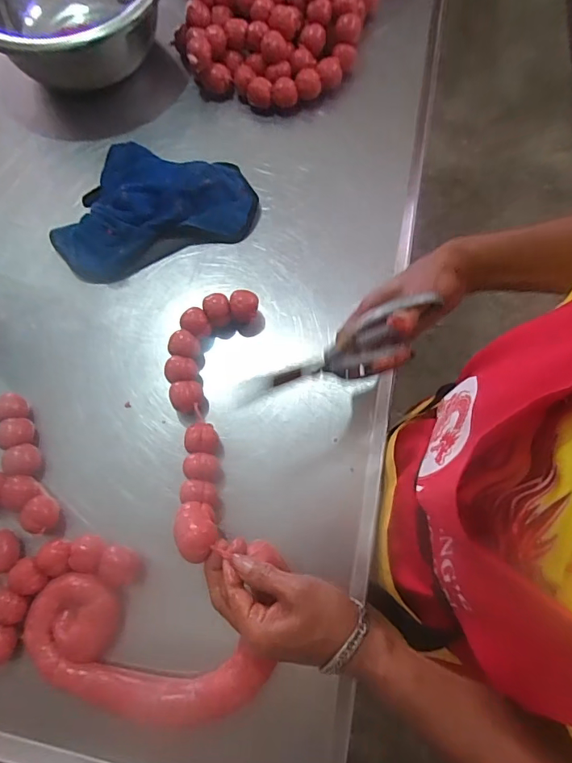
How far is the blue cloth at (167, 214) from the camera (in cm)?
60.7
